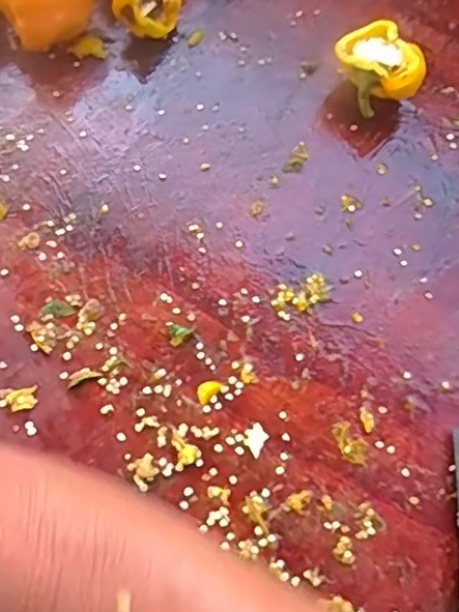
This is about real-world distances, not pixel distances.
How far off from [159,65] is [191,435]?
0.974 feet

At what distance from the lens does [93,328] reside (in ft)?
1.257

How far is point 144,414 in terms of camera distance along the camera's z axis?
364 mm

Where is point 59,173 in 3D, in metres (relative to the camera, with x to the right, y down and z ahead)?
(-0.123, -0.096, 0.427)

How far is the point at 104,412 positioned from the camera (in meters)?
0.362

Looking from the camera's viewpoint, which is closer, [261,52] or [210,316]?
[210,316]

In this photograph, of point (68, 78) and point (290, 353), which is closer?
point (290, 353)

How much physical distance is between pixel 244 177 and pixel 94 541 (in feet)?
0.987

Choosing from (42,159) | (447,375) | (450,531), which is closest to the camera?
(450,531)

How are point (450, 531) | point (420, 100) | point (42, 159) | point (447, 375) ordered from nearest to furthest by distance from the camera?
1. point (450, 531)
2. point (447, 375)
3. point (42, 159)
4. point (420, 100)

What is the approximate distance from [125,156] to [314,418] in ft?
0.757

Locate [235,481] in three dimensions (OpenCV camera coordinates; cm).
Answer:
(0.4, 10.3, 35.3)

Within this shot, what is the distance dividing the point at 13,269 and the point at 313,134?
24.2 cm

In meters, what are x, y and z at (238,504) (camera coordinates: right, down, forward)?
(0.005, 0.115, 0.348)

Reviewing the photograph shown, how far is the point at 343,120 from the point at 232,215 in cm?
12.3

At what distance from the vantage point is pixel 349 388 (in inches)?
14.90

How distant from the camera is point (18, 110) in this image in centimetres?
44.6

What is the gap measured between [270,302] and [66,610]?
0.809 feet

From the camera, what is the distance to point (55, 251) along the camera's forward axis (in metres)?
0.403

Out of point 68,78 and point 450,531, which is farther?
point 68,78

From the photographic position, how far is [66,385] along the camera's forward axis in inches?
14.50

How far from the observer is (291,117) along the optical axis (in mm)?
460

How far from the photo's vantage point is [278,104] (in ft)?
1.527
